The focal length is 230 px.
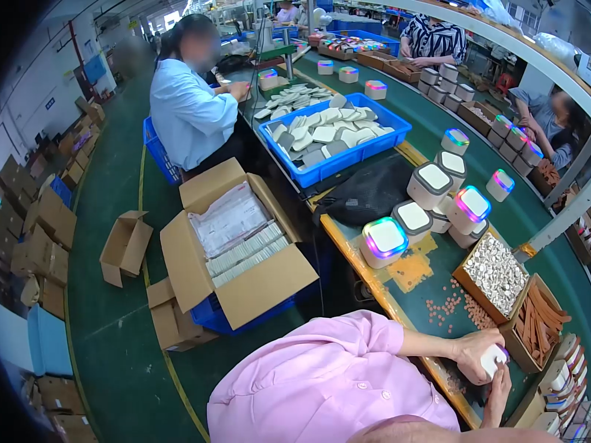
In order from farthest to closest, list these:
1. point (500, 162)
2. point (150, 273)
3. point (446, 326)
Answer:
point (150, 273), point (500, 162), point (446, 326)

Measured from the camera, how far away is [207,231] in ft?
2.90

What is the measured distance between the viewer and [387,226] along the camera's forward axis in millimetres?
461

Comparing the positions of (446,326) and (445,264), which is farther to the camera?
(445,264)

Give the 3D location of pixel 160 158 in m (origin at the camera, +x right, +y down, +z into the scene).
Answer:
(-0.851, -0.388, 1.197)

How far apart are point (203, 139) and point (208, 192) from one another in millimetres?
248

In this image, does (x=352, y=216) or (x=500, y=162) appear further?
(x=500, y=162)

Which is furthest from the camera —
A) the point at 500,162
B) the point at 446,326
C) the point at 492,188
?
the point at 500,162

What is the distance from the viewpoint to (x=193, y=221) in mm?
880

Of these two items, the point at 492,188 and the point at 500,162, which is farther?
the point at 500,162

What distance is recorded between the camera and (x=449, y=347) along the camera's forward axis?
0.29m

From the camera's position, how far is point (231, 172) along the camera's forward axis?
2.953 feet

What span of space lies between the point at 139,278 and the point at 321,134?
1.45 m

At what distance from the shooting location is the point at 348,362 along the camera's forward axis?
0.21m

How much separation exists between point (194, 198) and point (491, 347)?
3.364 ft

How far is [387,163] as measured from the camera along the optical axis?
552 millimetres

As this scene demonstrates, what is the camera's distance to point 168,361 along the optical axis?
0.94m

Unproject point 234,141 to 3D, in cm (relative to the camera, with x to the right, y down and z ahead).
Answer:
(-31.5, -40.6, 107.6)

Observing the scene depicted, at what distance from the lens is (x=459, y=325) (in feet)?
1.23

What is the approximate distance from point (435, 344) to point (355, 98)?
85.0cm

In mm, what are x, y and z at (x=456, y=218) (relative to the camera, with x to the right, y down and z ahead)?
(364, -8, 421)

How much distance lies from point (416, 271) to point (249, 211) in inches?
26.63

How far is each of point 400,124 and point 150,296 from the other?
1.40 metres
